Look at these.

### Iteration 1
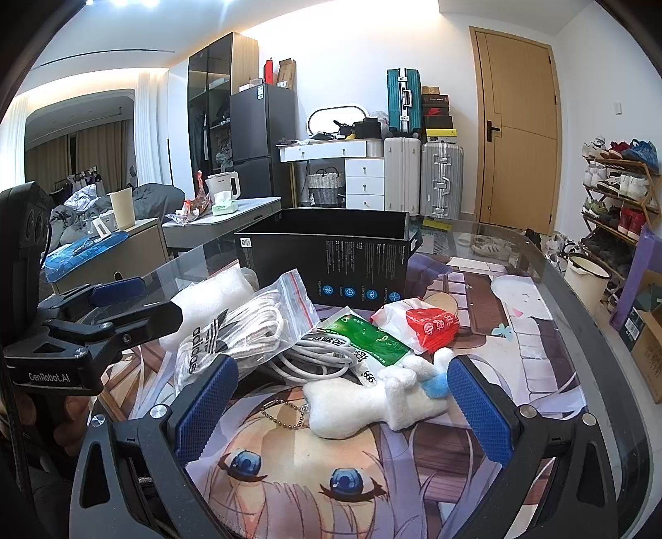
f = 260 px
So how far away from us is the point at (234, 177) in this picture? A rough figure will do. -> 4 ft
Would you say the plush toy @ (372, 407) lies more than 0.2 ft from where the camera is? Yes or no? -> yes

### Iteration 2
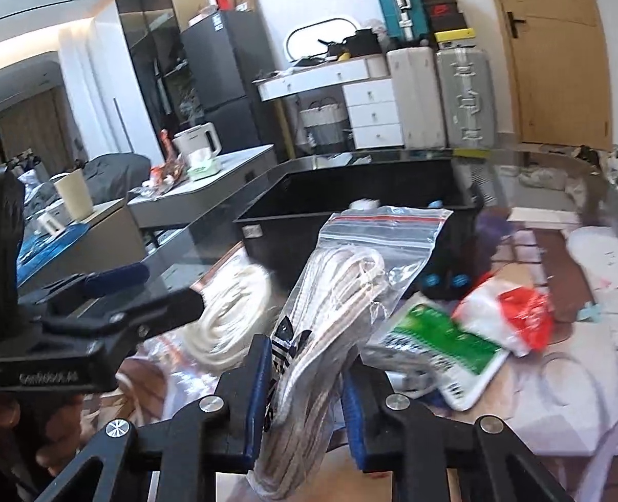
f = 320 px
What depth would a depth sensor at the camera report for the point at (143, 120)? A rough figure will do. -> 9 ft
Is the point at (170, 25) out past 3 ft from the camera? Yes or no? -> yes
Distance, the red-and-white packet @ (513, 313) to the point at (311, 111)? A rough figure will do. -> 8 ft
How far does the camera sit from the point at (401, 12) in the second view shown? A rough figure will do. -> 5 ft
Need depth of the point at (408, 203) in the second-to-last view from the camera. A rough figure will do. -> 7 ft

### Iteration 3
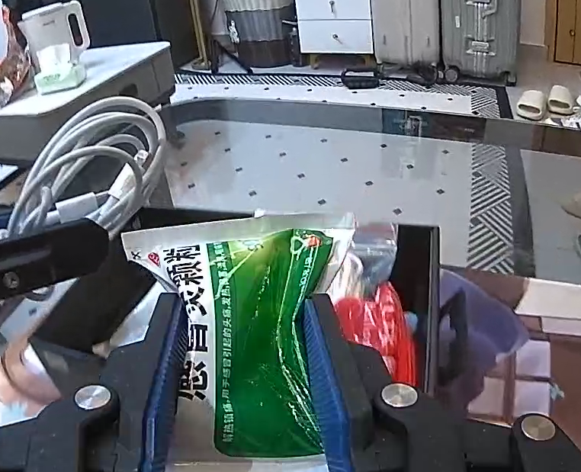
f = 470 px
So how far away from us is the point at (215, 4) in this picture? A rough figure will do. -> 7 ft
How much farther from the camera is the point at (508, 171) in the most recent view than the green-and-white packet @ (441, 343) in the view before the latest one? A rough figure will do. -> 1 ft

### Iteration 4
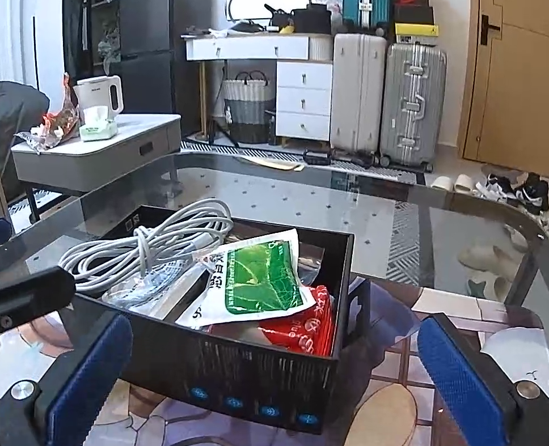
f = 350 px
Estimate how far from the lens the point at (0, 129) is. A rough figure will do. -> 4 ft
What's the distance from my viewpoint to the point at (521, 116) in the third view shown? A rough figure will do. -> 5 ft
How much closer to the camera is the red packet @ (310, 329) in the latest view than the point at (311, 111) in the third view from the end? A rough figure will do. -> 7 ft
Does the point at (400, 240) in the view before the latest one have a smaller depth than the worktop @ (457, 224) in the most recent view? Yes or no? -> yes
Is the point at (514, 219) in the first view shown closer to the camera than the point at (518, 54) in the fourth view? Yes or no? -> no
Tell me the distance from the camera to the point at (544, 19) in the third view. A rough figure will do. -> 6 ft
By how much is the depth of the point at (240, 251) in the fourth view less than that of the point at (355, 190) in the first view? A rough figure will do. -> 6 ft
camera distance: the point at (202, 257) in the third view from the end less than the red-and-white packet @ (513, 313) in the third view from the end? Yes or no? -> no
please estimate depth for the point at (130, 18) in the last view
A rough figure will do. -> 7 ft
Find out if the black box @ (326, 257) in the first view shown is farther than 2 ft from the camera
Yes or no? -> no
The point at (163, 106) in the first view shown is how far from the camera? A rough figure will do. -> 7 ft
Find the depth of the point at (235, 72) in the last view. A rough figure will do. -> 8 ft
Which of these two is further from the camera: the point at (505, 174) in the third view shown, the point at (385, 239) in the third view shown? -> the point at (505, 174) in the third view shown
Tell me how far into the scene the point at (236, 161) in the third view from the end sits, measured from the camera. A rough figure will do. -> 5 ft
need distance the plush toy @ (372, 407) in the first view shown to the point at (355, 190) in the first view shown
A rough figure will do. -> 7 ft
